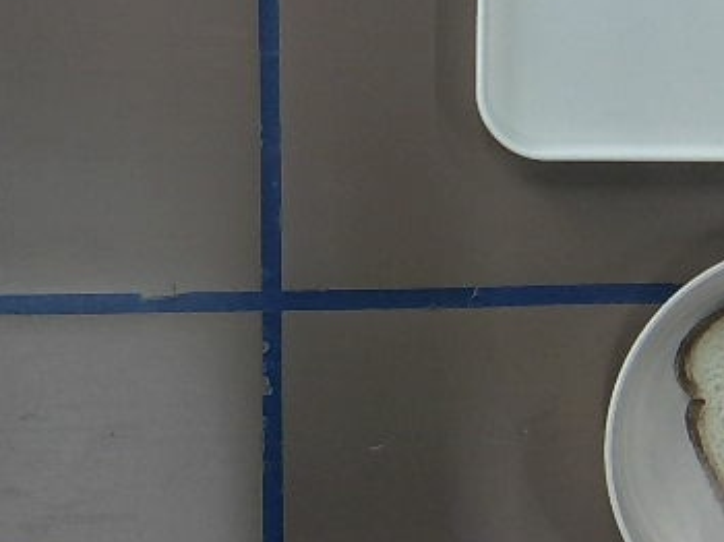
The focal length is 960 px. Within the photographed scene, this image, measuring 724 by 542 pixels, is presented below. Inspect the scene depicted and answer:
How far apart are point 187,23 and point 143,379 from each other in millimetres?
176

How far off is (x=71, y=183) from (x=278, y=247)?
0.347ft

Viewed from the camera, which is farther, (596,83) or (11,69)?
(596,83)

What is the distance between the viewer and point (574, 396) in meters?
0.494

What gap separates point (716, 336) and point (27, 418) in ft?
1.104

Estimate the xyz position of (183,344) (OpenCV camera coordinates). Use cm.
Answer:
(-8.8, 3.6, 46.7)

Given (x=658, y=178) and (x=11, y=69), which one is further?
(x=658, y=178)

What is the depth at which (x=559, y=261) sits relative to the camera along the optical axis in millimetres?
489

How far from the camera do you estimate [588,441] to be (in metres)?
0.496

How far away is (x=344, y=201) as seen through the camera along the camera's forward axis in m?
0.473

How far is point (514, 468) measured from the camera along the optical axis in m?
0.492

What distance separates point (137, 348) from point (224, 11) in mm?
171

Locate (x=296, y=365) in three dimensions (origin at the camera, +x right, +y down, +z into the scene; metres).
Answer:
(-0.032, 0.046, 0.475)

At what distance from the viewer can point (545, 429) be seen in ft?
1.618

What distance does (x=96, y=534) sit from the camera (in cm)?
46.6

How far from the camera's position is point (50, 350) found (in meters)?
0.458

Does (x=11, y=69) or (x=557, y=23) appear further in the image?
(x=557, y=23)

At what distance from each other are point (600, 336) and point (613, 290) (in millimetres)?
24

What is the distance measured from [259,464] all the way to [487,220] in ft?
0.542

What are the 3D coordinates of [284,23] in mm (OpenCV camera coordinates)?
(-38, -121, 464)

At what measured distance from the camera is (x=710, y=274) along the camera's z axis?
46.8 cm
